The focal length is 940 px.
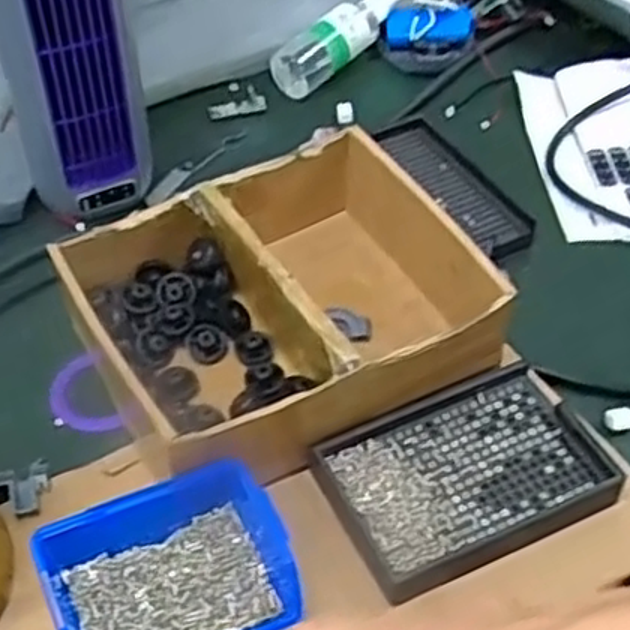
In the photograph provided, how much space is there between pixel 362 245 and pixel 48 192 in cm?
21.3

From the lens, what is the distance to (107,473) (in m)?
0.500

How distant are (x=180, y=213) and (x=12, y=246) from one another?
14.5 centimetres

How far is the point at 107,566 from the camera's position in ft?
1.458

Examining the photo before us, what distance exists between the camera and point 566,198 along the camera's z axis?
66.5 cm

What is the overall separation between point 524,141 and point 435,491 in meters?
0.324

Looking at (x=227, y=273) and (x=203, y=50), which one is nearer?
(x=227, y=273)

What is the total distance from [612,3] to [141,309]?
448 millimetres

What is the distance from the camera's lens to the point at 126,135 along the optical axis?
0.618 metres

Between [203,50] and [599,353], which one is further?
[203,50]

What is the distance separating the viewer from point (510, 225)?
631 mm

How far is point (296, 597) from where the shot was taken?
0.424m

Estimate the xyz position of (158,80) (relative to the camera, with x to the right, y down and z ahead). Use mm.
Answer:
(-121, -179, 727)

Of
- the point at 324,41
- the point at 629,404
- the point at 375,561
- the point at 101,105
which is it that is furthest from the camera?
the point at 324,41

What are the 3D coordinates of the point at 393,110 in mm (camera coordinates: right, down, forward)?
(59, -157, 746)

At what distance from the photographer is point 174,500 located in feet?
1.465

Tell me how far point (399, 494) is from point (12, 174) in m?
0.351

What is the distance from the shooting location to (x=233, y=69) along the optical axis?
753mm

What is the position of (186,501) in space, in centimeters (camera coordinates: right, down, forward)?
(-6.3, 9.1, 44.9)

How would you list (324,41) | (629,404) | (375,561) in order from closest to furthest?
(375,561) < (629,404) < (324,41)

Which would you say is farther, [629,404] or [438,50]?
[438,50]

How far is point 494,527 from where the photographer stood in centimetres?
47.0

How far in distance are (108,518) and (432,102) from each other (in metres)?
0.438
